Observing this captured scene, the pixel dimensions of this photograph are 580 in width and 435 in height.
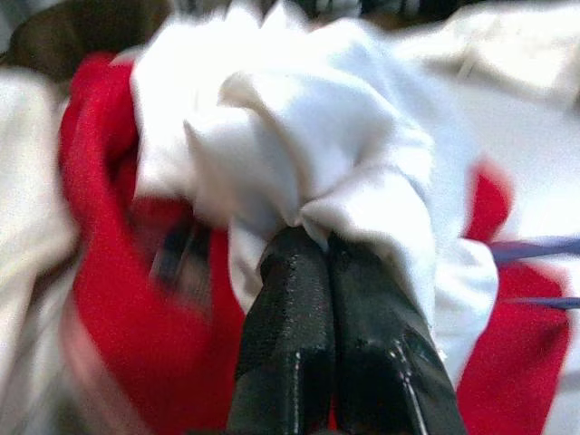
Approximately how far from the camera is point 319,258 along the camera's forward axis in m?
0.072

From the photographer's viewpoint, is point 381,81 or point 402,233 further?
point 381,81

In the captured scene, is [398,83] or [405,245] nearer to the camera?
[405,245]

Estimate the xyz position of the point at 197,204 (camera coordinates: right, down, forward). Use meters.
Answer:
(-0.030, -0.005, 0.113)

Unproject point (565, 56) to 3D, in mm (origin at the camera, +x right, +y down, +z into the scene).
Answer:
(293, -179, 394)

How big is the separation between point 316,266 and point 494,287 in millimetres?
81

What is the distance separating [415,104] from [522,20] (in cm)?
54.8

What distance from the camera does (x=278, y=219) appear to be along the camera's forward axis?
90 millimetres

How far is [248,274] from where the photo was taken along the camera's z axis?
93 mm

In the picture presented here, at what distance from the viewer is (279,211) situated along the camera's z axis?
0.088 metres

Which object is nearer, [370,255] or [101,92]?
[370,255]

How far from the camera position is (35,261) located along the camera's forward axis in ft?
0.387

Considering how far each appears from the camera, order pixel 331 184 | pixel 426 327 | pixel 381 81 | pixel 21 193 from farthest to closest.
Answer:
1. pixel 21 193
2. pixel 381 81
3. pixel 331 184
4. pixel 426 327

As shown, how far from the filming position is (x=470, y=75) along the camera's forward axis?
16.58 inches

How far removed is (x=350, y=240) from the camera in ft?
0.242

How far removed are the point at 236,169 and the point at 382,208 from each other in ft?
0.110

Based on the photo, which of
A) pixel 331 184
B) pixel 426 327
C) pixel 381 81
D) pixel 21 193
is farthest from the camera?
pixel 21 193

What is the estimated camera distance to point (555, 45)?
425 mm

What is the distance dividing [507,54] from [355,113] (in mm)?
442

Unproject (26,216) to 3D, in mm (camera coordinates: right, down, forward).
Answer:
(-95, -2, 130)

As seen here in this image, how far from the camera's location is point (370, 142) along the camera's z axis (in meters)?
0.089

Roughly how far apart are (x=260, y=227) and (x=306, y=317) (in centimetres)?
3.7
